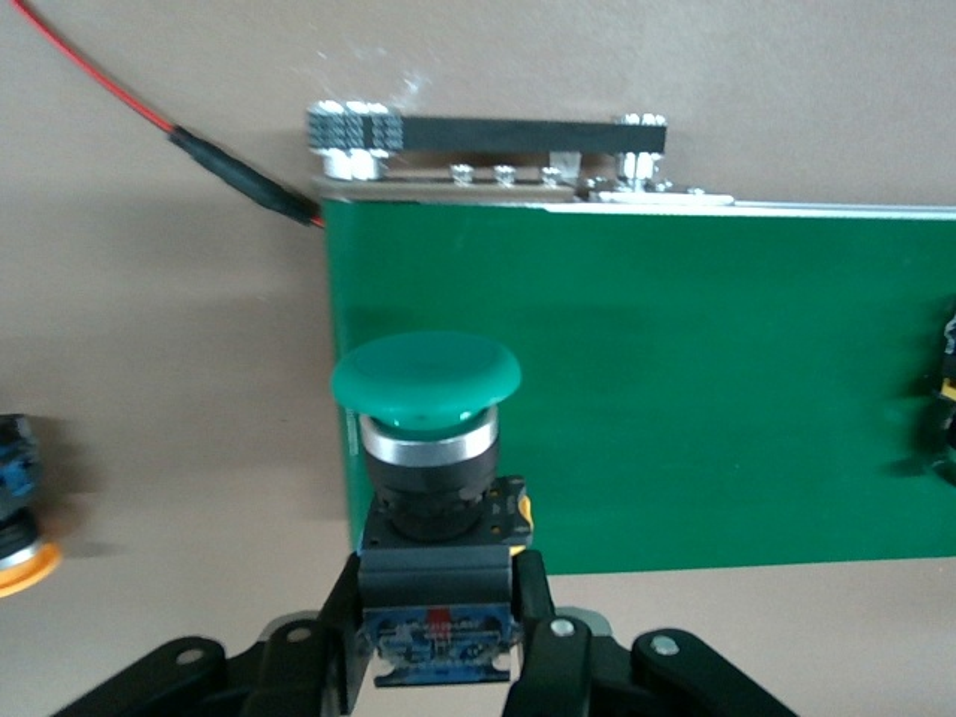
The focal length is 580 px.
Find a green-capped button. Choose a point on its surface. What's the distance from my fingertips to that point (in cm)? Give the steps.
Where the fingertips would meet: pixel (446, 583), depth ≈ 16.4 cm
Green-capped button: pixel (416, 381), depth ≈ 12.3 cm
Ahead = object depth - fingertip depth = 12.3 - 16.4 = -4.1 cm
Right of the fingertips ≈ -0.4 cm
Down from the fingertips ≈ -5.9 cm
Straight-line distance = √(ahead² + right² + down²) = √((-4.1)² + (-0.4)² + (-5.9)²) = 7.2 cm
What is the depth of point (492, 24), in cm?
22.2
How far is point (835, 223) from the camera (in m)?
0.192
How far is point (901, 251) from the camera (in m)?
0.198
